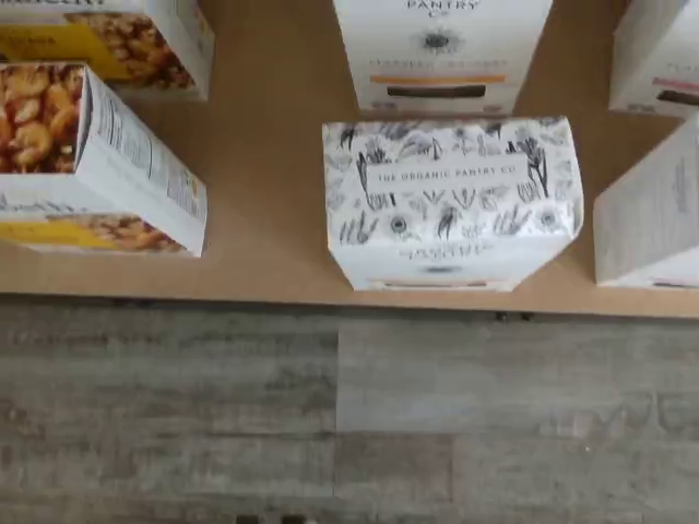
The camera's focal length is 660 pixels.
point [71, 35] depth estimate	17 in
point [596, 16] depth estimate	21 in
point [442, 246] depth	13 in
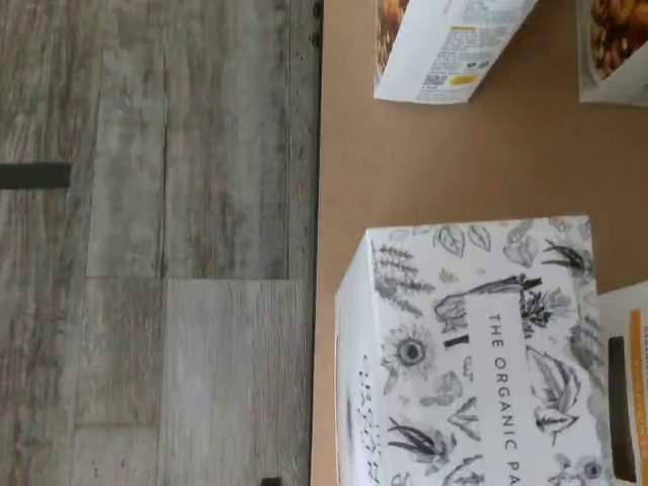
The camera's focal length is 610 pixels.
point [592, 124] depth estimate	15 in
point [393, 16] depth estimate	12 in
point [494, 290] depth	7 in
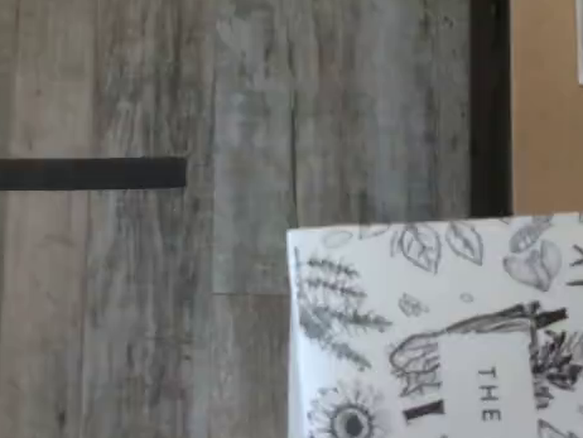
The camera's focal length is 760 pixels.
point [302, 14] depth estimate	18 in
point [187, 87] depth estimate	18 in
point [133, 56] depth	18 in
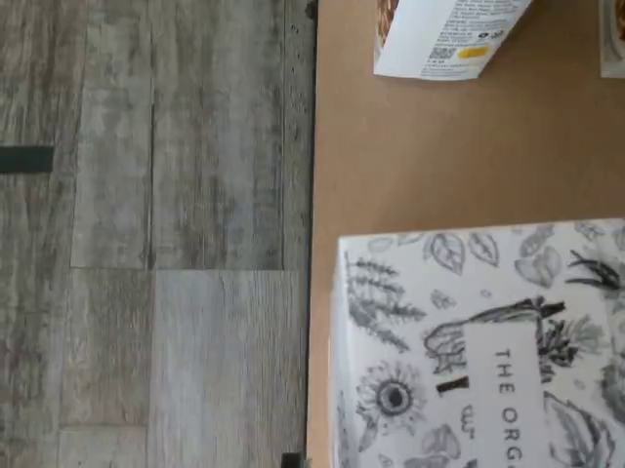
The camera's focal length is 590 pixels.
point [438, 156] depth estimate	13 in
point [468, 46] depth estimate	11 in
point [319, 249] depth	12 in
